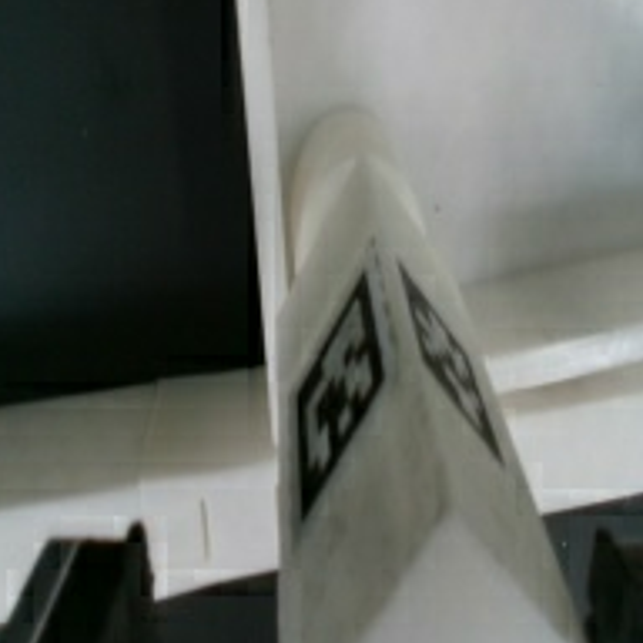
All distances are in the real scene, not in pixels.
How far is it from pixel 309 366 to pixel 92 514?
69 mm

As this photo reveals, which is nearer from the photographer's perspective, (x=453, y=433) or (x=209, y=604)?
(x=453, y=433)

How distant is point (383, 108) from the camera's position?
0.15 meters

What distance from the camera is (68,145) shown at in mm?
141

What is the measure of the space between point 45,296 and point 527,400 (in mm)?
135

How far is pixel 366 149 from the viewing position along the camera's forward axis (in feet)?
0.43

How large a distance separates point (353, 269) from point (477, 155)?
70 millimetres

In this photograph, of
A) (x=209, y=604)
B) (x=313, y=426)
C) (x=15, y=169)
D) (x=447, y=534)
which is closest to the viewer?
(x=447, y=534)

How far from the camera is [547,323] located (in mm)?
149

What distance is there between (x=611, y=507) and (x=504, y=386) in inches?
3.46

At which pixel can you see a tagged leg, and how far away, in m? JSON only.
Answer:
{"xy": [373, 380], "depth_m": 0.082}

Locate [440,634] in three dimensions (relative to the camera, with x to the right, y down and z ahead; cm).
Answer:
(1.5, 2.2, 6.7)

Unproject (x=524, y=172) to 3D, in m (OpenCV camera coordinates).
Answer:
(0.061, -0.025, 0.158)

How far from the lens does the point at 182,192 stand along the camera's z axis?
148mm

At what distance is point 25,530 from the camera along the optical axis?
134 millimetres

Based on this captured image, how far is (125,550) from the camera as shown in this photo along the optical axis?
80 millimetres

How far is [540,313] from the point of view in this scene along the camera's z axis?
0.15 meters

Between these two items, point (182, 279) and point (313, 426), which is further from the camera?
point (182, 279)
